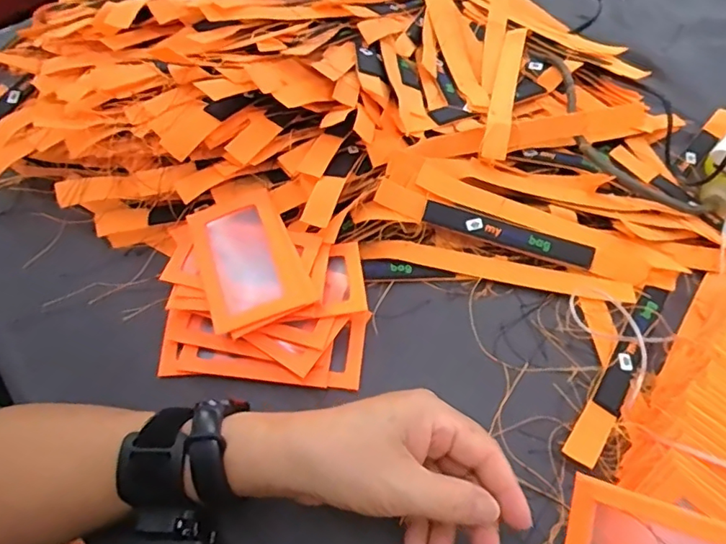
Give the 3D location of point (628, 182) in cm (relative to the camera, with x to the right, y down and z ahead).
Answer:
(22.5, -7.6, 45.3)

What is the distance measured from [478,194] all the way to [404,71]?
14.9 centimetres

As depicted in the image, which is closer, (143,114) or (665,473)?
(665,473)

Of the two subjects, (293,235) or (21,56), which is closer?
(293,235)

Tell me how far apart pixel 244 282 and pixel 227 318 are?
29mm

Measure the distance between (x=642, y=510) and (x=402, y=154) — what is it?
290mm

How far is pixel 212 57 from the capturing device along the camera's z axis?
1.369ft

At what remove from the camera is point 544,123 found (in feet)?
1.500

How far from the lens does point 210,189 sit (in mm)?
409

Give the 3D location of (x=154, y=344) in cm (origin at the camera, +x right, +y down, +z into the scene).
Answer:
(-15.0, 5.2, 38.1)

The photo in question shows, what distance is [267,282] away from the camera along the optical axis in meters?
0.372

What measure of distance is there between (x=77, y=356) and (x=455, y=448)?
0.269 m

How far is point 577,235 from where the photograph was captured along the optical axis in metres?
0.422

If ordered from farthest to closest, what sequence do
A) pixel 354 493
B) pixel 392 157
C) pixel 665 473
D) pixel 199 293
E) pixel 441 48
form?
pixel 441 48
pixel 392 157
pixel 199 293
pixel 665 473
pixel 354 493

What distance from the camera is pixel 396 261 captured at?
42.3 centimetres

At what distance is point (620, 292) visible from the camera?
412mm

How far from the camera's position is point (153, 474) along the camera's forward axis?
0.883 feet

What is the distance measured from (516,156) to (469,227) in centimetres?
8.5

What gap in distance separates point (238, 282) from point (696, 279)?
35.8 cm

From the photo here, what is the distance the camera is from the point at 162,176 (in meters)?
0.402

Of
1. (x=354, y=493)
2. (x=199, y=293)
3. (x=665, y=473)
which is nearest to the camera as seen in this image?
(x=354, y=493)

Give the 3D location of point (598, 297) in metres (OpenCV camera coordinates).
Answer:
(0.180, 0.019, 0.410)
